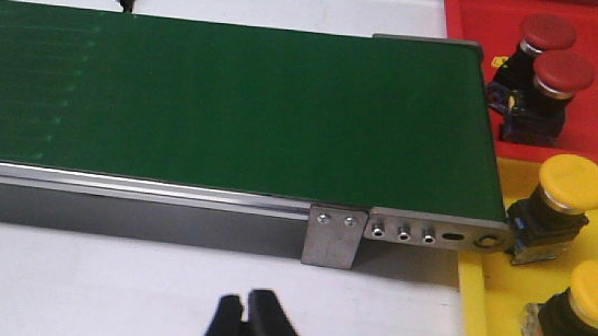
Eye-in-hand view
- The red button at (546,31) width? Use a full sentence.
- The red button at (546,31) is approximately 3.5 cm in width.
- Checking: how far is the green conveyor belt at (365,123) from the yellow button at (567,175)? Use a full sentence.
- The segment joining the green conveyor belt at (365,123) and the yellow button at (567,175) has a length of 11.5 cm.
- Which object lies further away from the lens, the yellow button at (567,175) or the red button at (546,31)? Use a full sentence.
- When the yellow button at (567,175) and the red button at (546,31) are compared by camera distance, the farther is the red button.
